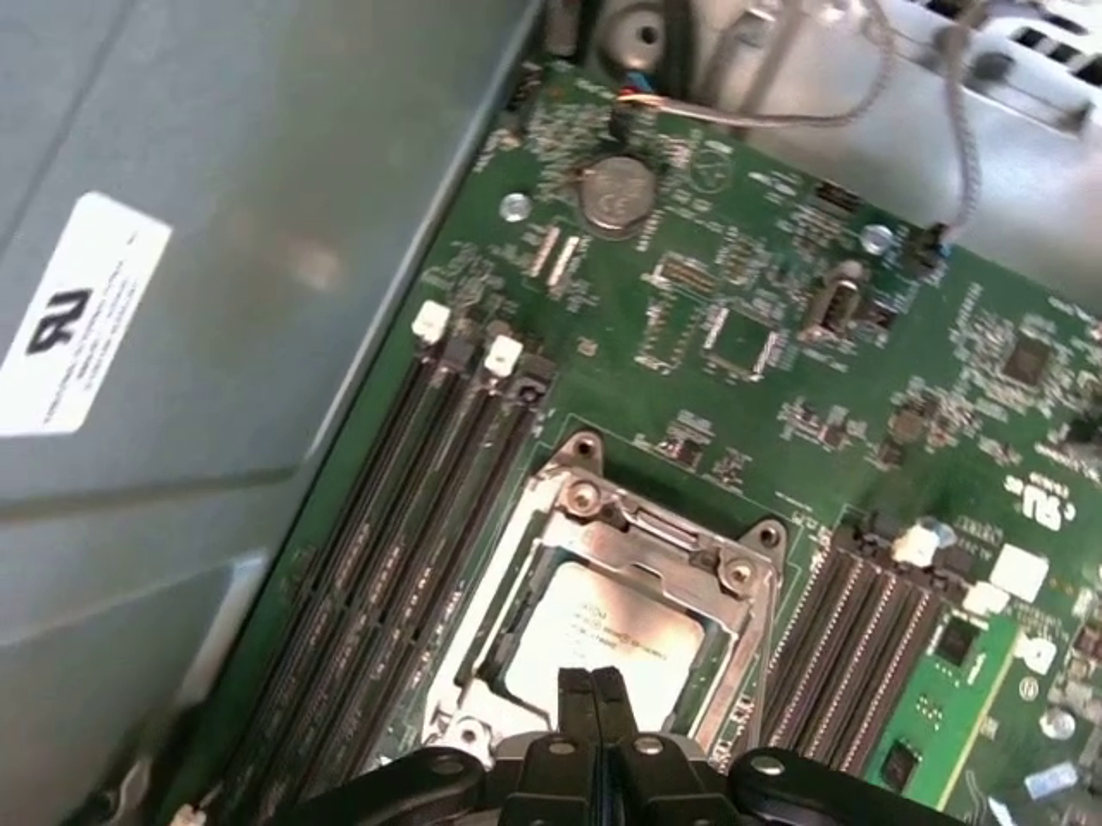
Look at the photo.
Which way in the image, up or down, should the robot move the round coin battery to put it at the cpu cover at (663, 525)?

down

In the robot's view, is the round coin battery narrower than 0.99 centimeters? Return a boolean.

false

